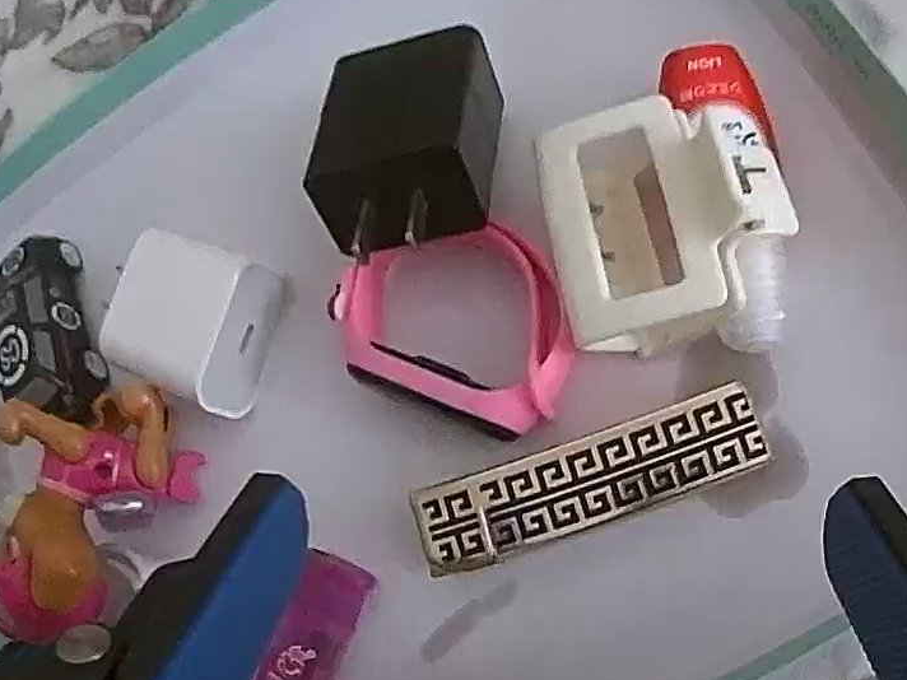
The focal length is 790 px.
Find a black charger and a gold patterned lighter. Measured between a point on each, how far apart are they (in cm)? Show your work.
Black charger: pixel (405, 135), depth ~ 17.1 cm
Gold patterned lighter: pixel (595, 474), depth ~ 16.5 cm
Difference in the image plane ~ 8.5 cm
Depth difference = 17.1 - 16.5 = 0.6 cm
Straight-line distance = sqrt(difference in the image plane**2 + depth difference**2) = sqrt(8.5**2 + 0.6**2) = 8.5 cm
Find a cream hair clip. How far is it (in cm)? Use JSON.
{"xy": [647, 226], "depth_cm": 17.1}
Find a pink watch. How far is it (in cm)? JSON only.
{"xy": [454, 339], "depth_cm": 19.8}
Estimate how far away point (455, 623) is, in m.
0.176
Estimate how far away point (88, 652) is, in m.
0.069
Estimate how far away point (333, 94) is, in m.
0.189
